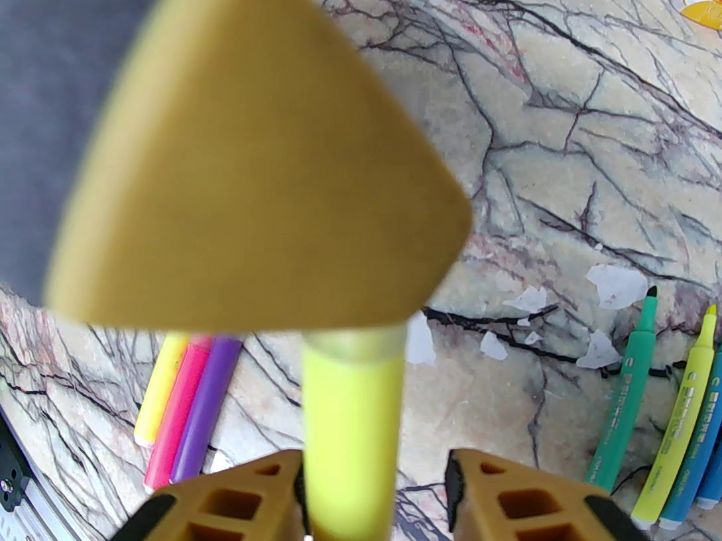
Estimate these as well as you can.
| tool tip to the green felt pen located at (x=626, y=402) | 14.5 centimetres |
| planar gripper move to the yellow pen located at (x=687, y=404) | 14.9 centimetres right, then 7.3 centimetres down |
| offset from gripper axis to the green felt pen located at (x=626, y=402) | 11.3 centimetres right, then 7.3 centimetres down |
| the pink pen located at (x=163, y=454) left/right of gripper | left |
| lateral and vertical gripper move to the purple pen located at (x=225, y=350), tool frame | 8.3 centimetres left, then 7.6 centimetres down |
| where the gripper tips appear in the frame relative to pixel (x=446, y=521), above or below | above |
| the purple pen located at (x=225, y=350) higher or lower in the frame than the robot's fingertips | higher |
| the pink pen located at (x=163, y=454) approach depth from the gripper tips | 5.4 centimetres |
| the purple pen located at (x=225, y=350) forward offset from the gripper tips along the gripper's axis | 10.0 centimetres |
